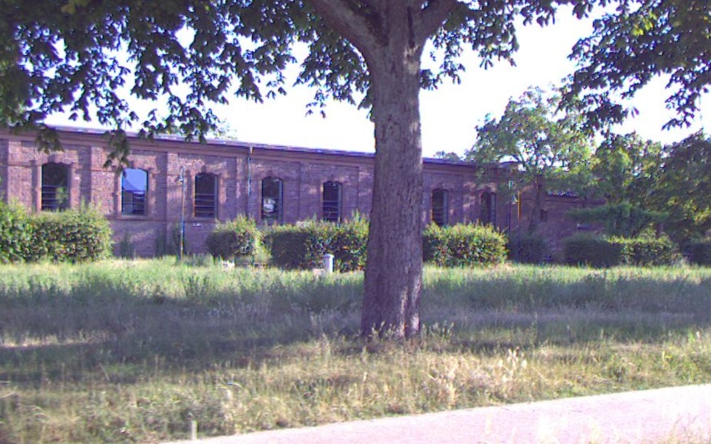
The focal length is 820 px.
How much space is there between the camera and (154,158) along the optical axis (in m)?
46.5

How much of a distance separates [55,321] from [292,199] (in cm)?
4085

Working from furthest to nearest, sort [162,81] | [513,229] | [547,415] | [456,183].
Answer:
[456,183]
[513,229]
[162,81]
[547,415]

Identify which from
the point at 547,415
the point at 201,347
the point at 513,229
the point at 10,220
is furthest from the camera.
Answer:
the point at 513,229

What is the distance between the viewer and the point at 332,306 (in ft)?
44.0

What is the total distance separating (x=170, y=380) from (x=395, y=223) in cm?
308

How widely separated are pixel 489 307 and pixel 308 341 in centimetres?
642

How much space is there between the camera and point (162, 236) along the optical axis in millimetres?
46581

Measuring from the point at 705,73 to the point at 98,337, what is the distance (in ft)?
35.6

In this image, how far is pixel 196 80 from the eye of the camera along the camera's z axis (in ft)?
38.6

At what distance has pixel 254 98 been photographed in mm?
12400

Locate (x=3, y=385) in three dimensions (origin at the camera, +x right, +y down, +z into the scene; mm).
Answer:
(-2979, 1330, 6852)

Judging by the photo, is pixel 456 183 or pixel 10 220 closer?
pixel 10 220

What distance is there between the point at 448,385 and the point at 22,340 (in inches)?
192

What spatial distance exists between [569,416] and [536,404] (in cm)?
48

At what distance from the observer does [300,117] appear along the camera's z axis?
45.7ft

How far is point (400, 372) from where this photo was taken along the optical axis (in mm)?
7984

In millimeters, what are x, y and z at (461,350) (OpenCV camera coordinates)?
(1164, 1357, 9023)

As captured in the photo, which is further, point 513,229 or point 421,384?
point 513,229

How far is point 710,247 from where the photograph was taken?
4932 centimetres

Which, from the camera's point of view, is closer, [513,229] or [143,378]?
[143,378]

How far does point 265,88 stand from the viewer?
12604 millimetres

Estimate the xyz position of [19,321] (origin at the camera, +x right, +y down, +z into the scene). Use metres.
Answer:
(-4.23, 1.20, 10.24)
